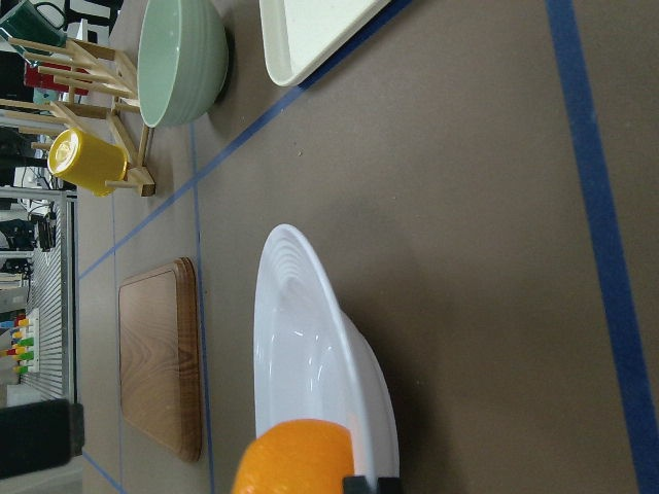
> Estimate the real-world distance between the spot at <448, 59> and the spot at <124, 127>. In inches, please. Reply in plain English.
approx 27.0in
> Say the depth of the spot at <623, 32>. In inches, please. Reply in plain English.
It's roughly 6.5in from the lens.
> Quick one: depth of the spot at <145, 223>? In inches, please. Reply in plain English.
Maybe 26.1in.
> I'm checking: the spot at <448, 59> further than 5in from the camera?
Yep.
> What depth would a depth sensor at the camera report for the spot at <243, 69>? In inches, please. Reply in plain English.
Roughly 16.4in from the viewpoint.
